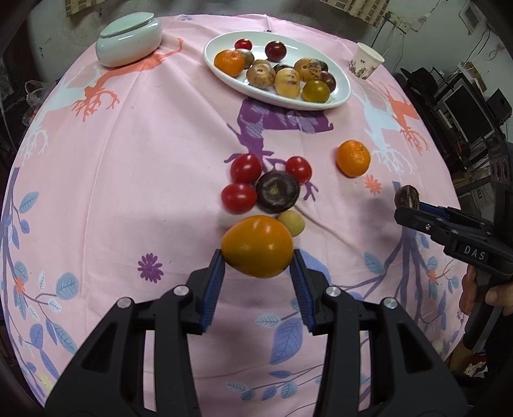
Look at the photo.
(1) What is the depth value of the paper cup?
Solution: 291 mm.
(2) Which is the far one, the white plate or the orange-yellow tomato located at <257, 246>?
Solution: The white plate.
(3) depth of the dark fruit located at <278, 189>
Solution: 184 mm.
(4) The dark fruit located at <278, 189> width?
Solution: 41 mm.
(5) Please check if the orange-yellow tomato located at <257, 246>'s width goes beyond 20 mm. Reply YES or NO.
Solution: YES.
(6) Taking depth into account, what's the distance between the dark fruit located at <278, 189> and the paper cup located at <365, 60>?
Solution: 383 mm.
